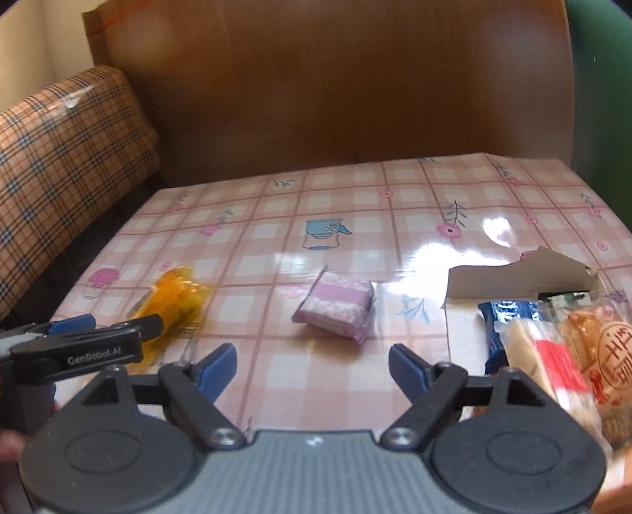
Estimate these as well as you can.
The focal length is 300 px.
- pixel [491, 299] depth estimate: 23.5 cm
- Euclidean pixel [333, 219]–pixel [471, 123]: 75.2 cm
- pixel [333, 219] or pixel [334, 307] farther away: pixel [333, 219]
